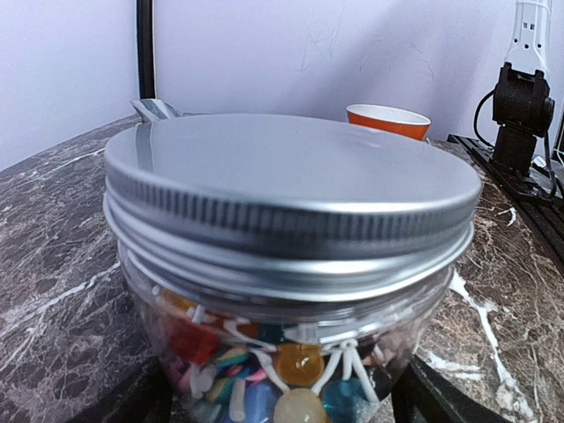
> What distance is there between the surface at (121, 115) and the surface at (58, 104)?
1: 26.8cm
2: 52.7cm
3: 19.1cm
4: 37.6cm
3
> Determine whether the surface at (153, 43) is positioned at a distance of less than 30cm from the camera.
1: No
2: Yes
1
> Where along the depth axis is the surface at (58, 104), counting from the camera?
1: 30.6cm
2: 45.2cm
2
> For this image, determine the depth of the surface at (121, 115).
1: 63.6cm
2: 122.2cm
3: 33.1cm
1
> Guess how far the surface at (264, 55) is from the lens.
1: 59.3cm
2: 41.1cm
1
